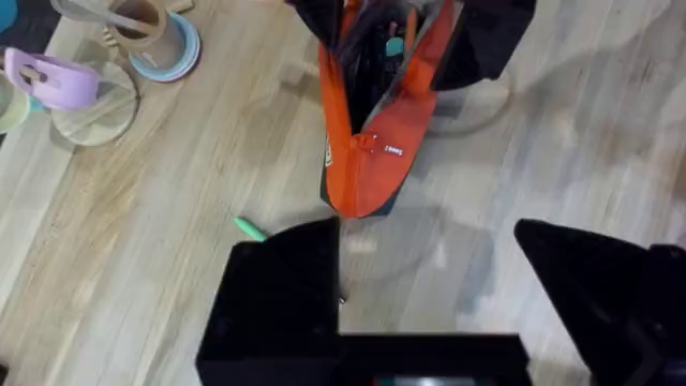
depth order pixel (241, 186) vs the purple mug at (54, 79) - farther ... Pixel (241, 186)
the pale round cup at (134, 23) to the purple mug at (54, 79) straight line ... 10.1 centimetres
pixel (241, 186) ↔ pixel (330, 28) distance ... 19.7 centimetres
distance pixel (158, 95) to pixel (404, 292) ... 35.2 centimetres
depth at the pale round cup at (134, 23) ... 39.2 centimetres
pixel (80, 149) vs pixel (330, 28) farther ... Pixel (80, 149)
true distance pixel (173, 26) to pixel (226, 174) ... 16.2 centimetres
